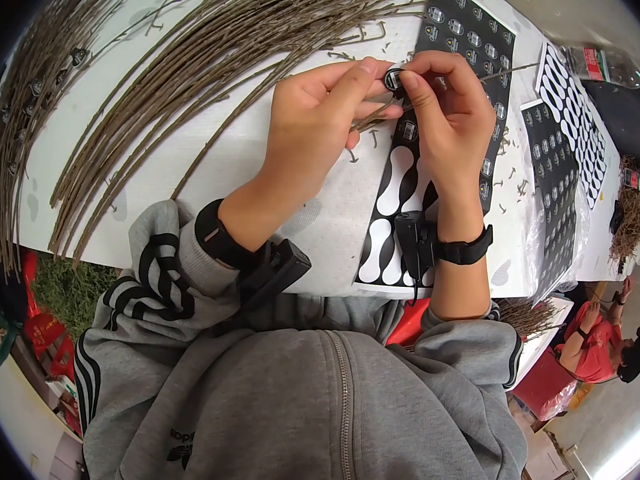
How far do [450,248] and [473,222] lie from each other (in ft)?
0.112

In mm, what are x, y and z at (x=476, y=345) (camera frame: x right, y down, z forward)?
(172, 117, 214)

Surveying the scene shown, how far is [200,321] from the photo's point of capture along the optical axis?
0.182 metres

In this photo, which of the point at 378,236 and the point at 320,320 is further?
the point at 320,320

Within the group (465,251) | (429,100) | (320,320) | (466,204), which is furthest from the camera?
(320,320)

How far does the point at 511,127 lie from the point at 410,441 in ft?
1.227

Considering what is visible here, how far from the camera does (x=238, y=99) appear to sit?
0.638 ft

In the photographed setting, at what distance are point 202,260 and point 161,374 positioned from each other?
0.334 feet

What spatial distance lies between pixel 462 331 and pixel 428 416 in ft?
0.369

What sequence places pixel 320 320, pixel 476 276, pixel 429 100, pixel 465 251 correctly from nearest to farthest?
pixel 429 100 < pixel 465 251 < pixel 476 276 < pixel 320 320

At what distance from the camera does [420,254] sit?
237 millimetres

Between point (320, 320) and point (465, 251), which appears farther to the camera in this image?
point (320, 320)

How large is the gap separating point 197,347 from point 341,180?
211 millimetres

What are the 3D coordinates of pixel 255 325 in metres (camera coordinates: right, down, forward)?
(-0.087, 0.113, 0.306)

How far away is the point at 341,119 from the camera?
139 mm

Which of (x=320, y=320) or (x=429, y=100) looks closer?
(x=429, y=100)

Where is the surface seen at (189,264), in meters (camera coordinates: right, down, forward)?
(-0.105, 0.019, 0.178)

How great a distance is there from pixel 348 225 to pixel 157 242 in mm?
185

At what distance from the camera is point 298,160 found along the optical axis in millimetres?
150

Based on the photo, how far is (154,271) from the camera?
0.148 m

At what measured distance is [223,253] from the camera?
181 millimetres

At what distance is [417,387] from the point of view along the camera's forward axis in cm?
17.1

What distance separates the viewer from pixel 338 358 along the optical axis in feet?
0.584
